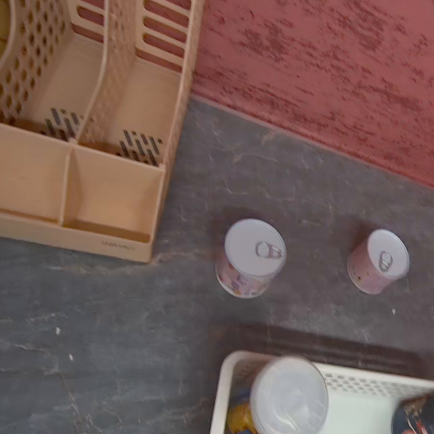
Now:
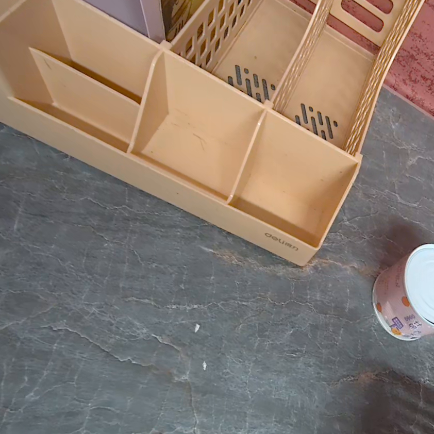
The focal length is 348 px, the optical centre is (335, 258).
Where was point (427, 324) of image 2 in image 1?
[252, 278]
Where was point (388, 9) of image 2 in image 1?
[184, 38]
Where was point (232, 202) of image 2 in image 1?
[65, 224]
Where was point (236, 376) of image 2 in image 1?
[102, 358]
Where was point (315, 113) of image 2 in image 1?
[139, 135]
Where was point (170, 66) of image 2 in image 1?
out of view
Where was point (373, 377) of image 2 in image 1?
[225, 330]
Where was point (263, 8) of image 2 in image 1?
[71, 52]
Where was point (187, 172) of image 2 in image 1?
[18, 209]
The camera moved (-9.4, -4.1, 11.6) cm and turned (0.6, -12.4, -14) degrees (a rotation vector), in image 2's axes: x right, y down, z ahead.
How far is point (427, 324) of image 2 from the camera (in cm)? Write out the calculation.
Match in image 1: (252, 278)
Lens distortion: small
With the camera's turn undone = (252, 278) rotated by (-0.6, 12.4, 14) degrees = (325, 270)
Disparity in x = 325 - 427 = -102 px
Pixels from centre = 325 - 335 = -10 px
Depth = (focal length × move right - pixels from centre × move ahead) / disparity = (348 × (-9.4) - (-10) × 11.6) / (-102) = (-3271.2 - (-116)) / (-102) = -3155.2 / (-102) = 30.9 cm
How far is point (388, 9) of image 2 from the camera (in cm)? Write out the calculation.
Match in image 1: (184, 38)
Lens distortion: small, but non-square pixels can throw off triangulation
Estimated depth ≈ 42.2 cm
